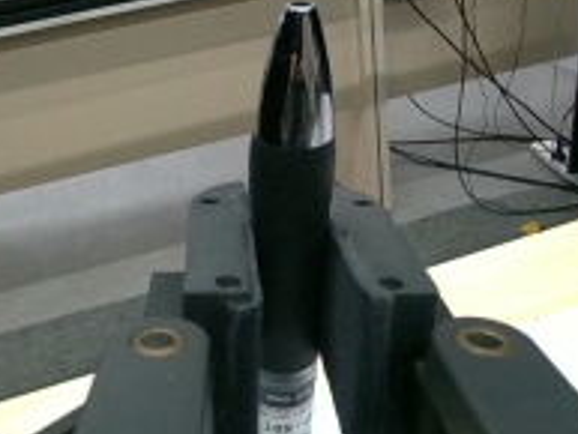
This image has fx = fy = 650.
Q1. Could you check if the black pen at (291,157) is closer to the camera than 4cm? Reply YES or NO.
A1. NO.

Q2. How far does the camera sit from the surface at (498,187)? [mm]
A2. 1856mm.

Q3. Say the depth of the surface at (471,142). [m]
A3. 2.001m.

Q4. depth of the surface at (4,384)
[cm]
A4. 138.7cm.

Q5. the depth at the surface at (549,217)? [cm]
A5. 169.8cm.

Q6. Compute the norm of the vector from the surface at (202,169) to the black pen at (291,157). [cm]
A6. 220.7cm.

